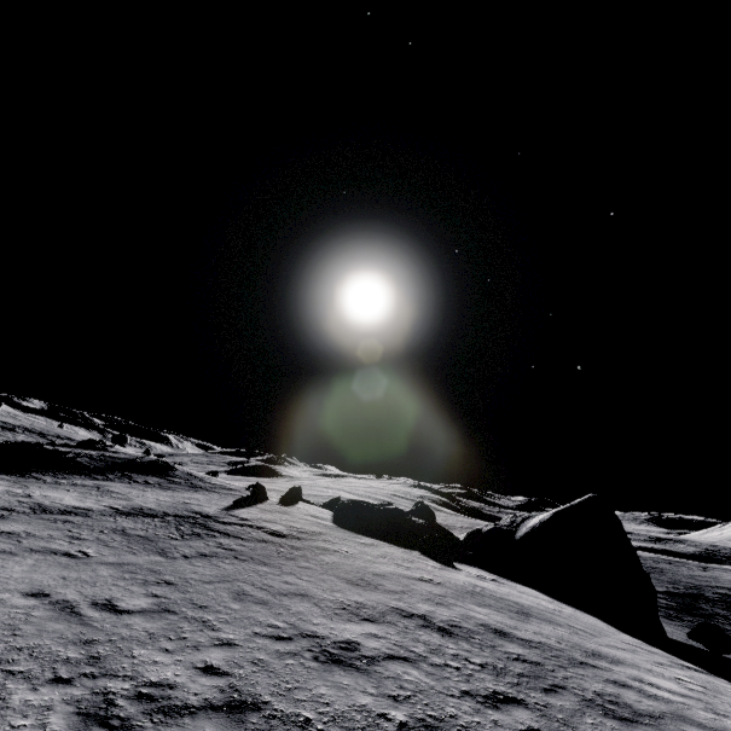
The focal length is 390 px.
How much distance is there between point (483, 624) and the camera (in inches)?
461

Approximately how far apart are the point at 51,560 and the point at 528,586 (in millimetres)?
22576

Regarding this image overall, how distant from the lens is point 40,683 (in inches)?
235

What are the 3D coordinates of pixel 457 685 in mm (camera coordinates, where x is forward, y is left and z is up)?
(7772, -1865, -6528)

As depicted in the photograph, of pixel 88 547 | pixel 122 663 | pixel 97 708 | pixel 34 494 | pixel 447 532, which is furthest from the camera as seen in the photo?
pixel 447 532

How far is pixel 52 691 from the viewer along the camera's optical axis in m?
5.83

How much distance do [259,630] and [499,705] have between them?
5.26 meters

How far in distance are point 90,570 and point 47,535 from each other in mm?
4540

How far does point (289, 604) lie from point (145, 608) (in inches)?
141

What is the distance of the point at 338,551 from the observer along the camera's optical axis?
18.2 meters

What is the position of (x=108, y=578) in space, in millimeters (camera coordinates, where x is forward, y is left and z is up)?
(10800, 7140, -5975)

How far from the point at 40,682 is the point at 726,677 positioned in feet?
60.6

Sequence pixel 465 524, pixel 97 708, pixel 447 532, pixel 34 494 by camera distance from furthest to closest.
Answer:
pixel 465 524
pixel 447 532
pixel 34 494
pixel 97 708

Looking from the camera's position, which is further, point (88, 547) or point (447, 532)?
point (447, 532)

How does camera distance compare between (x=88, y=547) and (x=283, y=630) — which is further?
(x=88, y=547)

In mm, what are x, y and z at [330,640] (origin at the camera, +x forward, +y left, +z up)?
(8879, 798, -6395)

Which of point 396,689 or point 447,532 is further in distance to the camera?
point 447,532

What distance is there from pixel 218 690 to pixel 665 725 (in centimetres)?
860

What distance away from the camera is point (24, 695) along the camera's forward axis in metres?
5.66

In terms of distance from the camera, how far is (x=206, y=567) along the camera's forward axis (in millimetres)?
12994

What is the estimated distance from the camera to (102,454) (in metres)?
36.9

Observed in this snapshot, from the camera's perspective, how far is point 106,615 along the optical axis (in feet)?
28.1

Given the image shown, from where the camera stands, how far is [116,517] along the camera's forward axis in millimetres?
18483
